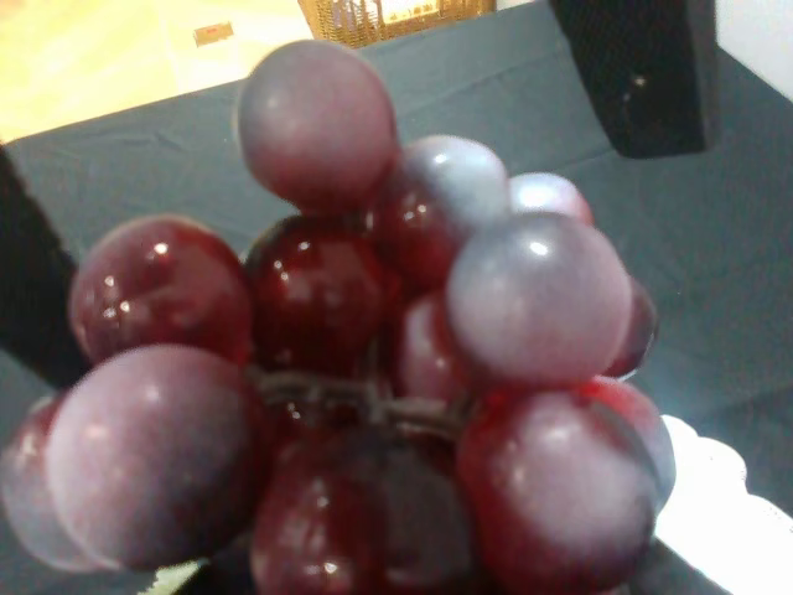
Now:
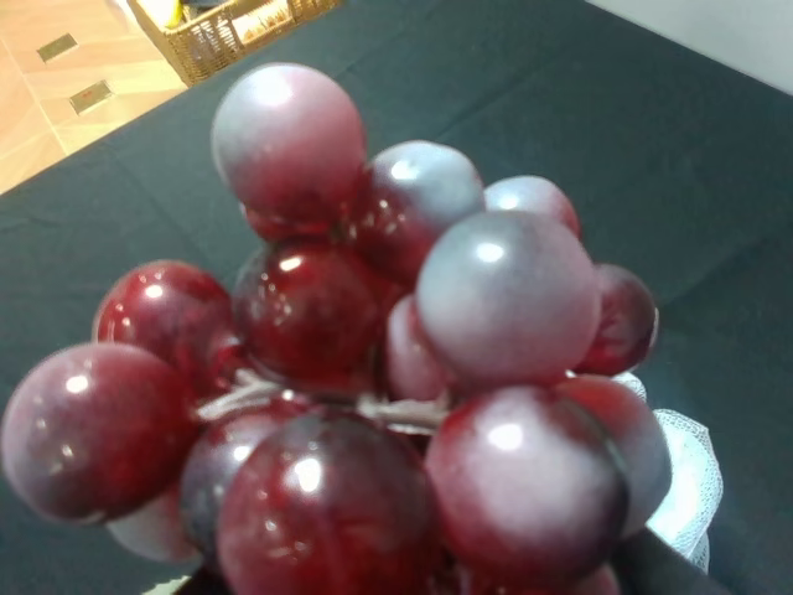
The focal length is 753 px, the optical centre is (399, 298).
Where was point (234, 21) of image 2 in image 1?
[382, 0]
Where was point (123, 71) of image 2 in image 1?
[251, 17]
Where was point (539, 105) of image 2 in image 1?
[681, 160]
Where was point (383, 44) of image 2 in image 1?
[537, 59]
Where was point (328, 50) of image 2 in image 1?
[481, 51]
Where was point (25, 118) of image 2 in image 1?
[147, 38]
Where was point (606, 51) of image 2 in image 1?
[761, 124]
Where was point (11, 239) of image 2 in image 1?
[137, 153]
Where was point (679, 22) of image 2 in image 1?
out of view
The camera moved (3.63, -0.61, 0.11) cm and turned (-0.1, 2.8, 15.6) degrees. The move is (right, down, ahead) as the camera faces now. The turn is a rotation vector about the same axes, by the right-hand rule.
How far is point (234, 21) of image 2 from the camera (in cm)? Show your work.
Same point in image 1: (382, 0)
Lens distortion: small
Without the rotation = (382, 0) rotated by (0.1, -2.8, -15.6) degrees = (265, 18)
Disparity in x = 265 - 234 = 31 px
Pixels from centre = 265 - 399 = -134 px
Depth = (focal length * move right - pixels from centre * move ahead) / disparity = (753 * 3.63 - (-134) * 0.11) / 31 = (2733.39 - (-14.74)) / 31 = 2748.13 / 31 = 88.6 cm
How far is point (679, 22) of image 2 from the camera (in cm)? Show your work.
Same point in image 1: out of view, so can't triangulate
Depth ~ 52.2 cm
